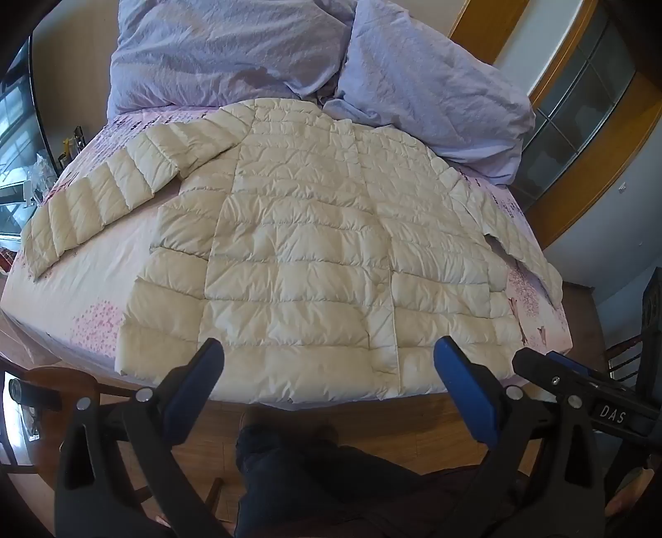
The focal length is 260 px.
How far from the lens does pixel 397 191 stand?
41.0 cm

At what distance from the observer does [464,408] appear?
76 millimetres

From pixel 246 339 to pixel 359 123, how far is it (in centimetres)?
51.5

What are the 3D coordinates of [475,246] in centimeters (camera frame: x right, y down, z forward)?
(24.2, -4.1, 37.1)

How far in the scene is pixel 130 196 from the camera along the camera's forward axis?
0.260m

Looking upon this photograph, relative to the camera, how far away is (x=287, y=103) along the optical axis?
437mm

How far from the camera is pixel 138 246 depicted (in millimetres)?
249

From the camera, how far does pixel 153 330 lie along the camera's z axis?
19.2 centimetres

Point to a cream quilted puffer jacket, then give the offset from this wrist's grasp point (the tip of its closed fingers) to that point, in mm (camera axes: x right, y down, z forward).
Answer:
(302,256), offset (-28, -50, 140)

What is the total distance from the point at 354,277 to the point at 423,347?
0.112 meters

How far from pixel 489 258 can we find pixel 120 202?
0.569 metres

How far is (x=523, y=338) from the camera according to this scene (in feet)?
1.154

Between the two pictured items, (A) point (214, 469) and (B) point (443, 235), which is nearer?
(B) point (443, 235)

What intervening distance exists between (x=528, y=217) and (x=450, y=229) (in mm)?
1617

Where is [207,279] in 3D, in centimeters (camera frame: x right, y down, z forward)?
(-12.4, 0.9, 23.7)

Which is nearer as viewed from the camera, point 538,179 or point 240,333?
point 240,333

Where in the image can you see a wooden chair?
(53, 385)

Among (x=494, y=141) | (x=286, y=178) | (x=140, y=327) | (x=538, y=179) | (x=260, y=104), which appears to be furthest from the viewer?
(x=538, y=179)

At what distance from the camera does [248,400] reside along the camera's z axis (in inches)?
7.25
